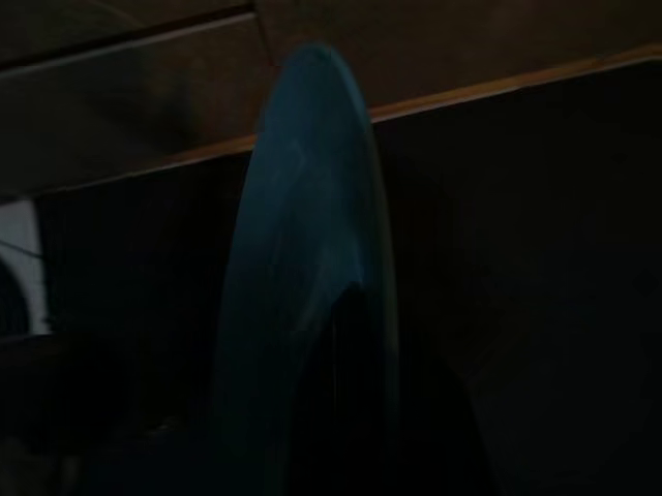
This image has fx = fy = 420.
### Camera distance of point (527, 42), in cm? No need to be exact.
51

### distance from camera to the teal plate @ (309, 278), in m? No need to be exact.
0.15

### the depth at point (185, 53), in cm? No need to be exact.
39

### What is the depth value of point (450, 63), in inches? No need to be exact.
20

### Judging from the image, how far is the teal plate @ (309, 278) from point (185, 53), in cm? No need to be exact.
33

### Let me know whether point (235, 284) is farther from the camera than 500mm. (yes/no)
no

